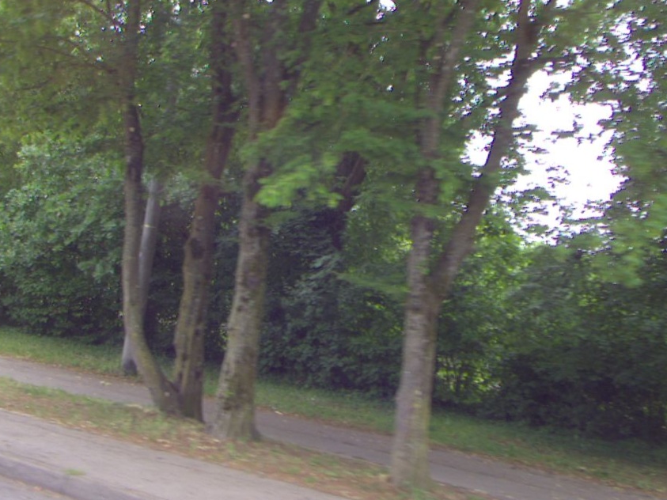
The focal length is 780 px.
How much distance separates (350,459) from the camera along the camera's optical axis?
9.38m

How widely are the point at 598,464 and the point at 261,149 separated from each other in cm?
809

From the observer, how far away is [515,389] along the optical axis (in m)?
15.5

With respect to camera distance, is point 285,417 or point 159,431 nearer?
point 159,431

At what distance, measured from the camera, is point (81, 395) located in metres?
11.1

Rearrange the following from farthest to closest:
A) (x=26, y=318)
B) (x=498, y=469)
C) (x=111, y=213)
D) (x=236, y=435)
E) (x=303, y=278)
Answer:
(x=26, y=318) → (x=303, y=278) → (x=111, y=213) → (x=498, y=469) → (x=236, y=435)

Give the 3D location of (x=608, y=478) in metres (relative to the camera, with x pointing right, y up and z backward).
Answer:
(3.96, -3.20, -11.47)

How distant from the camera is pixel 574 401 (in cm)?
1467

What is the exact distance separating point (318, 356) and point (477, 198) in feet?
31.9

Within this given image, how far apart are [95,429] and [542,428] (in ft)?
30.6

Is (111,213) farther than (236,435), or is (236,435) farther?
(111,213)

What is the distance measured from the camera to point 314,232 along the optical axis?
1785cm

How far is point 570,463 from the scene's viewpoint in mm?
11869

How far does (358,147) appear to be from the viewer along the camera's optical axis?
7.21 m

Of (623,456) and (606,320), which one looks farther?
(606,320)

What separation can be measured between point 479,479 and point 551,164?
3.71 meters

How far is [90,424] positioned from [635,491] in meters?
7.35

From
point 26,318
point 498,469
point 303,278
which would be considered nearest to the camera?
point 498,469

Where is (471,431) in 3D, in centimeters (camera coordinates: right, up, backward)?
(243, -310, -1387)

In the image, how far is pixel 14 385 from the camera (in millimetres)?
10601

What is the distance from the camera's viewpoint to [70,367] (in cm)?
1590

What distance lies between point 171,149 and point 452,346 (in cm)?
725

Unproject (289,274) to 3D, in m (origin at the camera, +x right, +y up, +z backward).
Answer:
(-1.06, -0.58, -18.35)
